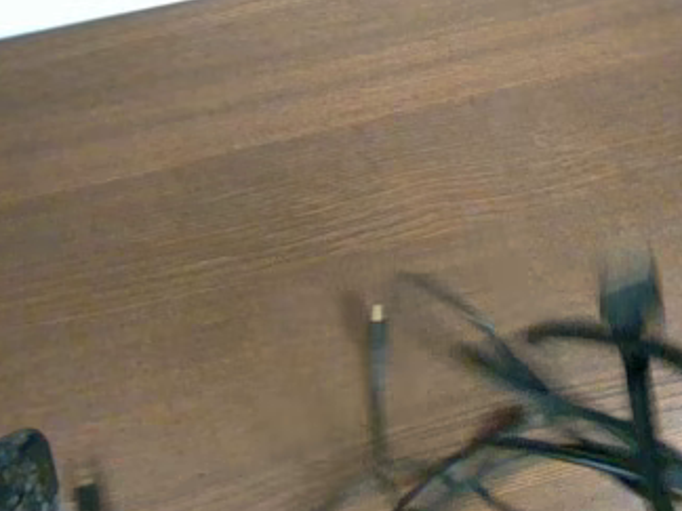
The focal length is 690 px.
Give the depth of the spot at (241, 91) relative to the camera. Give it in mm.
Around 557 mm.
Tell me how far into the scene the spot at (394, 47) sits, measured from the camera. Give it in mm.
Around 561 mm.
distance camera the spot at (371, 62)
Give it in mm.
Around 559 mm.
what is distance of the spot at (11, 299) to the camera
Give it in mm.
Around 519 mm.
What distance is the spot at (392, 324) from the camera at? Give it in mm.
Around 499 mm.
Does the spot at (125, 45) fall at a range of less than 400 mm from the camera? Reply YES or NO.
NO.
